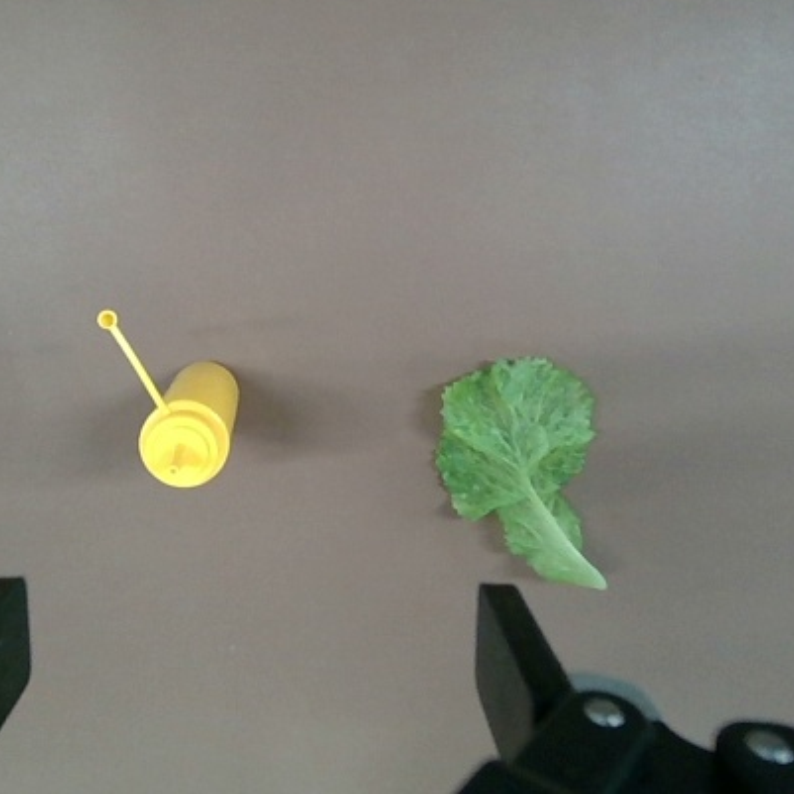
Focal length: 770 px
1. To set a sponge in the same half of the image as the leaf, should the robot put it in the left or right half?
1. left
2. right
2
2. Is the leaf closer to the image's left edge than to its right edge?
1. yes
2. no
2
